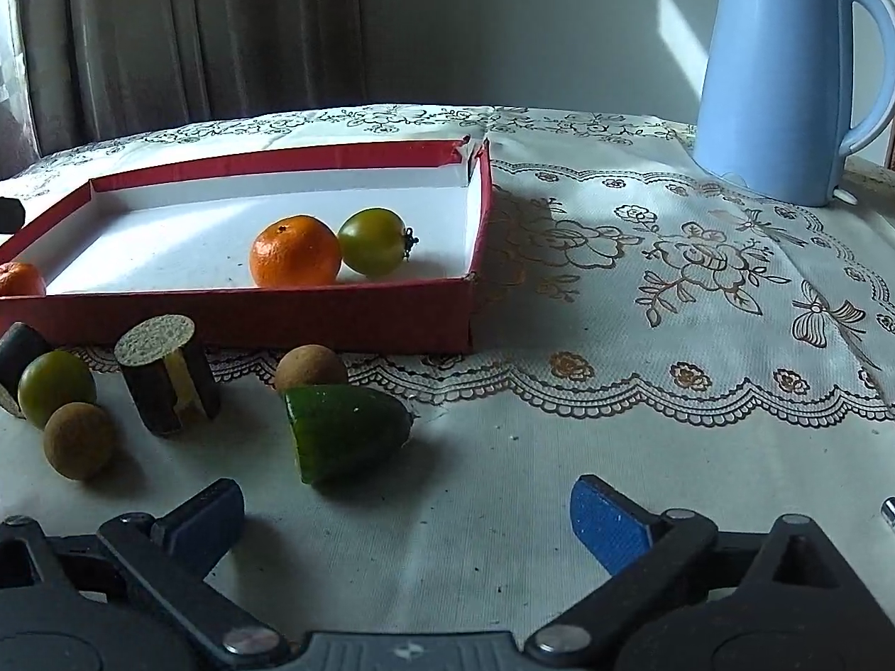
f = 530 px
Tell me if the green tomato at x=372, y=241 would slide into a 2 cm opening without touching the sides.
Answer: no
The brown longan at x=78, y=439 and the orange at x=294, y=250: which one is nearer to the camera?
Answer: the brown longan
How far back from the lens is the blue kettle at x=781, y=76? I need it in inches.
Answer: about 12.3 in
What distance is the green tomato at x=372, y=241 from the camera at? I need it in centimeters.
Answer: about 25.0 cm
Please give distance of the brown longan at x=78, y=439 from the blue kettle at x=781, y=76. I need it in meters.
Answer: about 0.522 m
